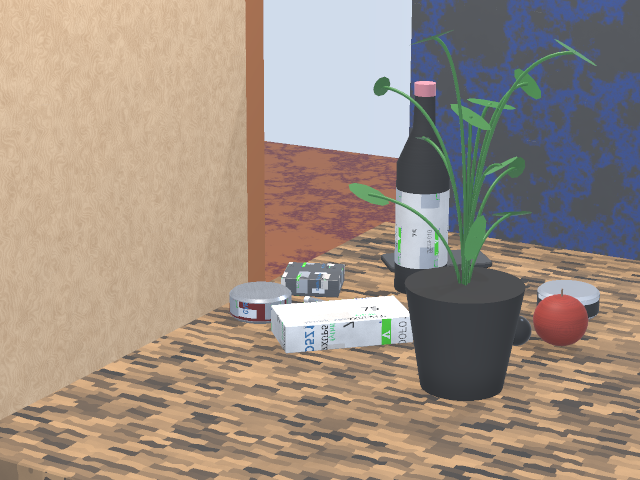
Please verify whether the lens is less than 0.9 metres from the can located at (257,301).
No.
Next: pixel (294,337) or pixel (577,257), which is closer to the camera?
Pixel (294,337).
Depth estimate for pixel (270,180), please.
6.57 metres.
